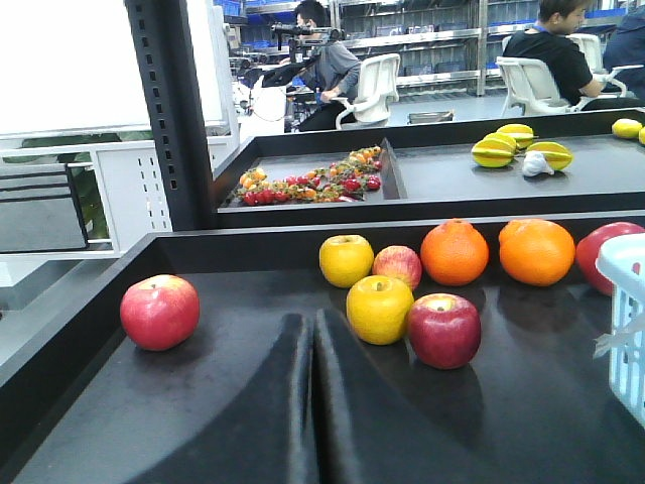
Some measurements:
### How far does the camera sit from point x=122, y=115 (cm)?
Roughly 157.7 cm

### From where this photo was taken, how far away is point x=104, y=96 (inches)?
Roughly 61.6 in

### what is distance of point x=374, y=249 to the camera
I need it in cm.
Roughly 80.3 cm

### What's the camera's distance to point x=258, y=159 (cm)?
Roughly 158.1 cm

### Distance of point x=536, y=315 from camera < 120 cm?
Yep

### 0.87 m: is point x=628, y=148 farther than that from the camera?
Yep

